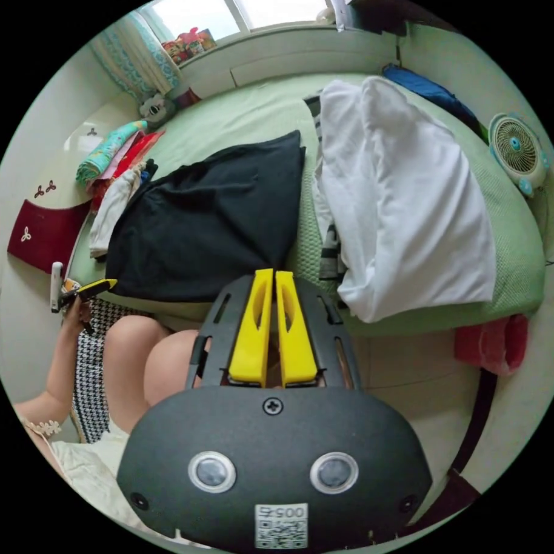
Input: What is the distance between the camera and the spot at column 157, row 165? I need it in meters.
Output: Estimated at 0.550 m.
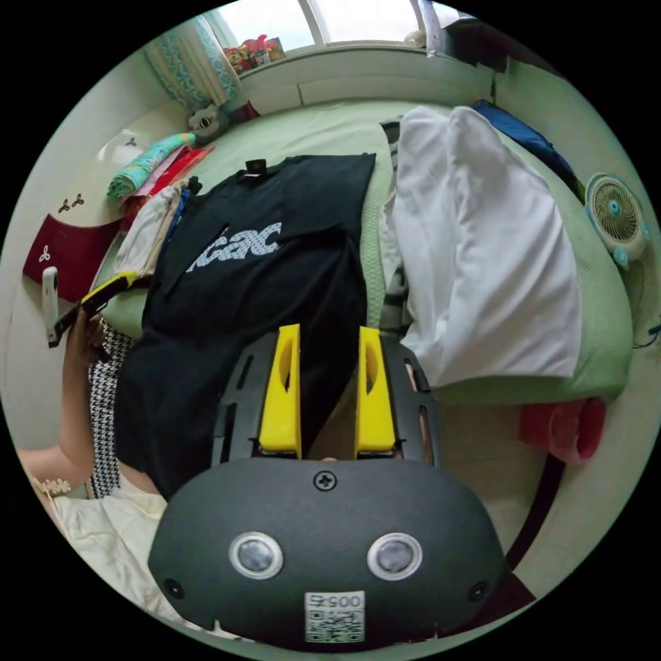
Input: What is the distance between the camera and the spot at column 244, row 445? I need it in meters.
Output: Estimated at 0.057 m.
